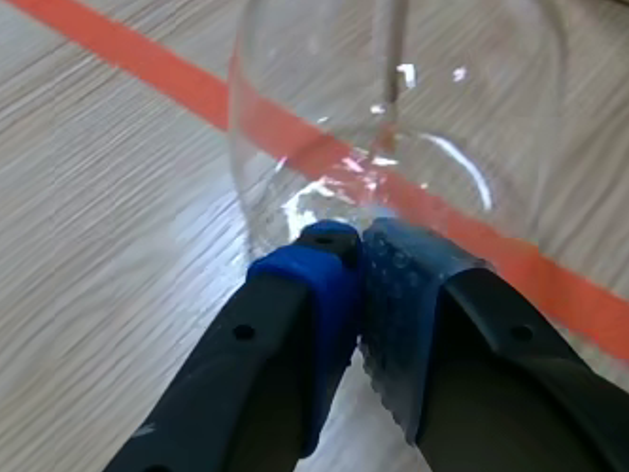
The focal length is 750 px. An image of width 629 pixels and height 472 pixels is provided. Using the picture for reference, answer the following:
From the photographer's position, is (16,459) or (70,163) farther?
(70,163)

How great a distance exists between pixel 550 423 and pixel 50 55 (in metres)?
0.276

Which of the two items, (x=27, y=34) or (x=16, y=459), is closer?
(x=16, y=459)

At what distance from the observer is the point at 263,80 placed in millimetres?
186

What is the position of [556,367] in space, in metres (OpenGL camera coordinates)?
(0.029, -0.016, -0.089)

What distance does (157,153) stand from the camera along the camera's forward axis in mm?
267

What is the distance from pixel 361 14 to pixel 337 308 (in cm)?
7.8

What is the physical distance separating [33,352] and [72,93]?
115 mm

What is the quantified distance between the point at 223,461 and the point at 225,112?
0.217m

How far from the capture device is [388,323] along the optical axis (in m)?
0.128

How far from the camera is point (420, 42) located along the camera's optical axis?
170 millimetres

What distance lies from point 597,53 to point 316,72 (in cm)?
16.6

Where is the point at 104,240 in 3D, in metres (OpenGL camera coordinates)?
(-0.069, -0.002, -0.243)

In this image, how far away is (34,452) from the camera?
0.200m

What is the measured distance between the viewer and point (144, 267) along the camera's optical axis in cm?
23.6

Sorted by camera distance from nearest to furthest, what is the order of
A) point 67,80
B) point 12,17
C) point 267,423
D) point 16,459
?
point 267,423
point 16,459
point 67,80
point 12,17

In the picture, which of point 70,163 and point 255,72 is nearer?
point 255,72

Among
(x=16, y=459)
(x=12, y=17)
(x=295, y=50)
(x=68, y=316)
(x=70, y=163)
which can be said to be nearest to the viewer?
(x=295, y=50)

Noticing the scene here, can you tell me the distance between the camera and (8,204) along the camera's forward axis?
25.4cm

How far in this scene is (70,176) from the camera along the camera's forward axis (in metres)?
0.261

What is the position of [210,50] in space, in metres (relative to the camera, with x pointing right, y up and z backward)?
(-0.043, 0.076, -0.303)

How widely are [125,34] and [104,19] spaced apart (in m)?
0.016

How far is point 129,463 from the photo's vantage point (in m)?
0.074
